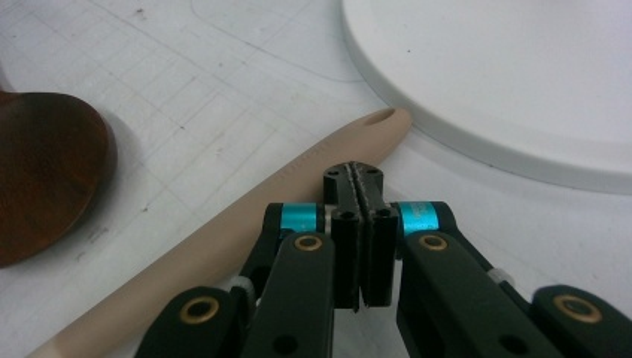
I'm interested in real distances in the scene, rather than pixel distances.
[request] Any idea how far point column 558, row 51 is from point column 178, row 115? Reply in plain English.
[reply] Close to 161 mm.
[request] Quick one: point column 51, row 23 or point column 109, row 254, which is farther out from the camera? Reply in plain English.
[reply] That's point column 51, row 23.
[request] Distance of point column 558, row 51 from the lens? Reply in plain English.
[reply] Point column 558, row 51 sits about 121 mm away.
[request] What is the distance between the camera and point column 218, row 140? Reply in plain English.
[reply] Roughly 141 mm from the viewpoint.
